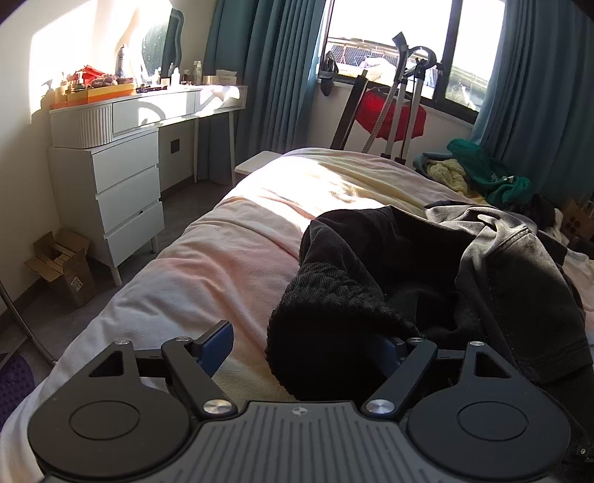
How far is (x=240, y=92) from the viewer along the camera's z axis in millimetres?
1582

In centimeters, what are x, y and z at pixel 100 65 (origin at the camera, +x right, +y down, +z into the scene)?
(-91.7, -84.6, 86.0)

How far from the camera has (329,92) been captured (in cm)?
167.0

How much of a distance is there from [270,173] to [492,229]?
0.435 meters

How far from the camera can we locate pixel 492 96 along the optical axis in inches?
48.71

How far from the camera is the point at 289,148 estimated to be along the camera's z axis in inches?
71.63

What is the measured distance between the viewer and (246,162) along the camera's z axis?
1.324 m

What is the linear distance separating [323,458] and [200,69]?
191.4 centimetres

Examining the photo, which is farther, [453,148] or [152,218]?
[453,148]

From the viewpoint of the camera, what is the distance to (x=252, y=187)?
0.507 metres

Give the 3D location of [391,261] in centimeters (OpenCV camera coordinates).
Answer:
(10.0, 2.0, 28.5)

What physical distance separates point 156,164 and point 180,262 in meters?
1.006

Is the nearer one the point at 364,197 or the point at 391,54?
the point at 364,197

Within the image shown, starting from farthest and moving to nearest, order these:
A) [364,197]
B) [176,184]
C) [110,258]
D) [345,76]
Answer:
1. [176,184]
2. [345,76]
3. [110,258]
4. [364,197]

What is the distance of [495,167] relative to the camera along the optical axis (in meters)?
1.387

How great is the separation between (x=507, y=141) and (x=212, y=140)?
6.798ft

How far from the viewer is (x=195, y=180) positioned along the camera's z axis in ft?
6.845

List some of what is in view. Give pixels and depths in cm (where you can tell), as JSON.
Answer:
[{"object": "red-and-metal stand", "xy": [393, 111]}, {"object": "white dresser", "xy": [118, 163], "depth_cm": 88.6}, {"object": "cardboard box", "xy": [63, 264], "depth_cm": 81.1}, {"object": "cream sheet", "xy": [334, 183], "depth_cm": 55.5}]
